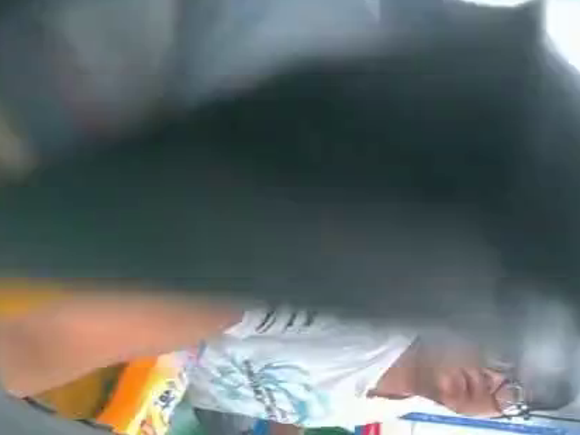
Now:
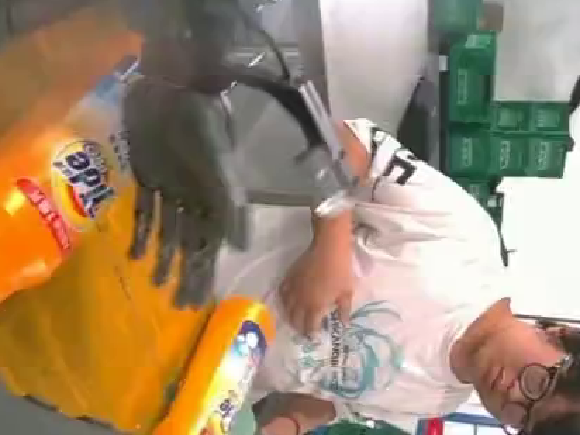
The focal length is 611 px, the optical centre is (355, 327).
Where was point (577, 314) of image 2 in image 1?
hidden
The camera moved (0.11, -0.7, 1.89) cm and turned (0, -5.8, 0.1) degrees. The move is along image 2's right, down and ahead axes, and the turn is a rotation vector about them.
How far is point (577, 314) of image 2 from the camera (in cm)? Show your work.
Same point in image 1: hidden, so can't triangulate
Estimated depth ≈ 363.1 cm
